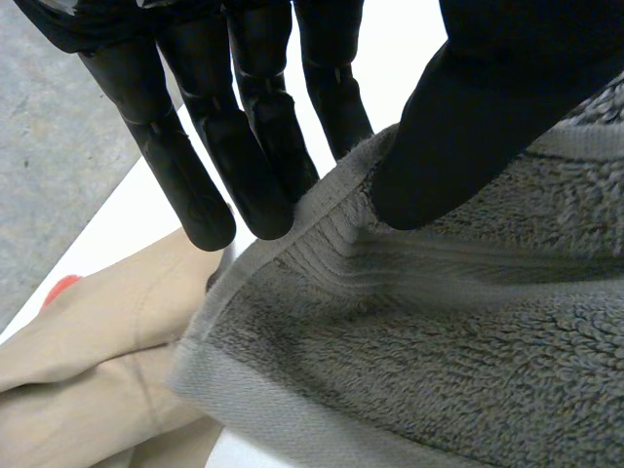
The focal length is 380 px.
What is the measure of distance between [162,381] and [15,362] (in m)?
0.078

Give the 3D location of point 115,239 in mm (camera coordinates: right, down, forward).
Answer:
(-213, 2, 411)

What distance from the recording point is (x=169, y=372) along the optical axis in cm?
15.9

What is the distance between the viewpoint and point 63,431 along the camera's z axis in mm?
156

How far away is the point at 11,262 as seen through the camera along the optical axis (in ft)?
1.587

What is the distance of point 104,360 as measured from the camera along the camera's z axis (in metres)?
0.173

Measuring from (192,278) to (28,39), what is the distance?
472 millimetres

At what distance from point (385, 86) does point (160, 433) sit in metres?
0.234

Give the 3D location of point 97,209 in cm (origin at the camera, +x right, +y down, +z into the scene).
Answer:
(-30.7, -4.0, 54.0)

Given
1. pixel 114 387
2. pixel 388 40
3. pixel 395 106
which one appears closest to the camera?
pixel 114 387

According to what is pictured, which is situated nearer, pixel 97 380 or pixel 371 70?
pixel 97 380

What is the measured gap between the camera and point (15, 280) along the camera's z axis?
0.489 m

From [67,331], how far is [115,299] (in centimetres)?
2.6

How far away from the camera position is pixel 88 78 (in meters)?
0.511

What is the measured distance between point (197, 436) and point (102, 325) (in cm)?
7.5

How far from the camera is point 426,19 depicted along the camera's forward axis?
0.270 metres

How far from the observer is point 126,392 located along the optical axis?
157 mm

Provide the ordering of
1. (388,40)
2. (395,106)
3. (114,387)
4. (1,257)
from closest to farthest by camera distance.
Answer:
(114,387), (395,106), (388,40), (1,257)

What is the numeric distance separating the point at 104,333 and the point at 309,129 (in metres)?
0.191

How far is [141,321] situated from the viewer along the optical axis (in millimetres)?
184

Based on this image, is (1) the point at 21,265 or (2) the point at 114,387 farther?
(1) the point at 21,265

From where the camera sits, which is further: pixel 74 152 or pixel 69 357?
pixel 74 152

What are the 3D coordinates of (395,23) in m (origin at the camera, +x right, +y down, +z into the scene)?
(0.064, -0.165, 0.294)
